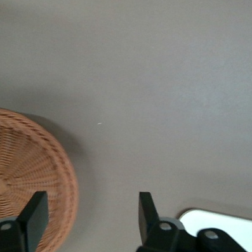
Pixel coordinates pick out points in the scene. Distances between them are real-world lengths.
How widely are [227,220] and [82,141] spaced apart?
1.057 ft

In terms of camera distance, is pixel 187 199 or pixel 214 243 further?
pixel 187 199

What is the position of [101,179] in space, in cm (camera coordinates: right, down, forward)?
(-4.8, 10.1, 46.6)

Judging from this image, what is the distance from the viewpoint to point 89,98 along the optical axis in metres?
0.442

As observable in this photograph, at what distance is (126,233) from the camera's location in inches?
19.11

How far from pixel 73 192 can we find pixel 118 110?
0.163 metres

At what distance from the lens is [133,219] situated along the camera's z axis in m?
0.482

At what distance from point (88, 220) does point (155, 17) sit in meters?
0.395

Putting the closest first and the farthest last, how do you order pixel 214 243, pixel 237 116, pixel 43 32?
pixel 214 243 → pixel 43 32 → pixel 237 116

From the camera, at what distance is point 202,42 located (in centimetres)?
44.1

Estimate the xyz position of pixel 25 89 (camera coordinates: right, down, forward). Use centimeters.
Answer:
(-18.2, -6.5, 43.2)

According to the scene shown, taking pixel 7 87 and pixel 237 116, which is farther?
pixel 237 116

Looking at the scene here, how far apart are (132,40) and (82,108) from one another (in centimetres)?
15.1

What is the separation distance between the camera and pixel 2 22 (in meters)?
0.414

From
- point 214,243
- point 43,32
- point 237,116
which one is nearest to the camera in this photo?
point 214,243

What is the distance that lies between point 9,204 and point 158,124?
31.3 cm

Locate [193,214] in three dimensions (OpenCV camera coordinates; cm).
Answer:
(13.0, 17.2, 48.5)

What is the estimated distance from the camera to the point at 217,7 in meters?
0.434

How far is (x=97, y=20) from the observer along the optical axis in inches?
16.68

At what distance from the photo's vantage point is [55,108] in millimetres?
441

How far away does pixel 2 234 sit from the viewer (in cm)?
10.5

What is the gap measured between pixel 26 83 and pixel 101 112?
5.68 inches
